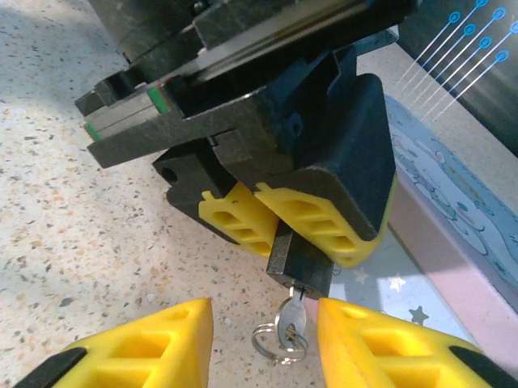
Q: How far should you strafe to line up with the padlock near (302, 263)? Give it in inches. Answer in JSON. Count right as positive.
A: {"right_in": 0.5}
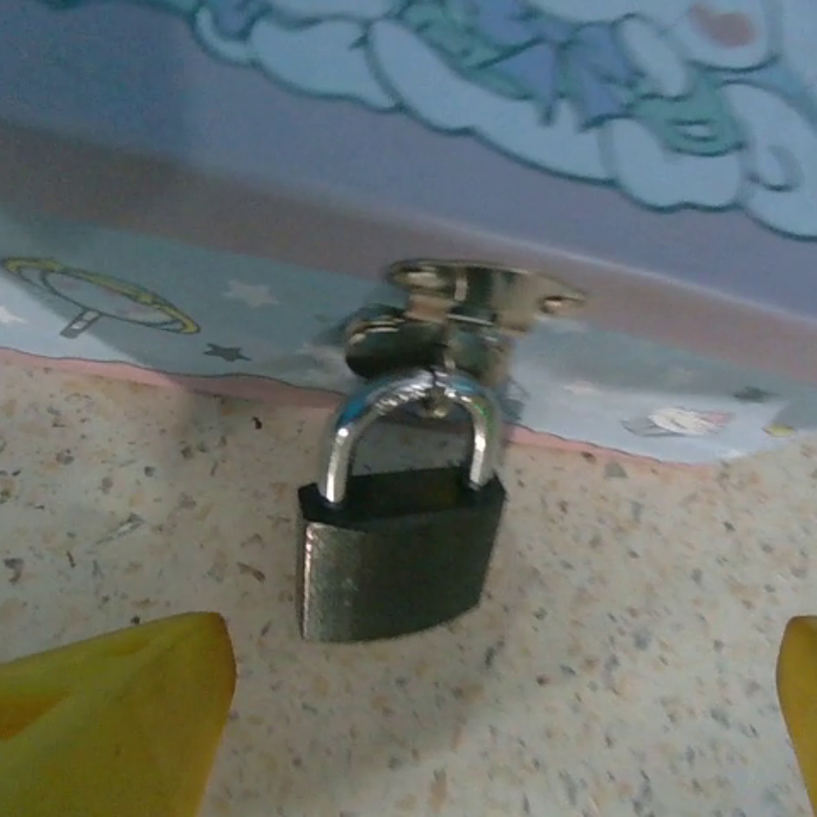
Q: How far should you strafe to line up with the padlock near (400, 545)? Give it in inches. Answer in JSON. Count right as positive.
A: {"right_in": -0.6}
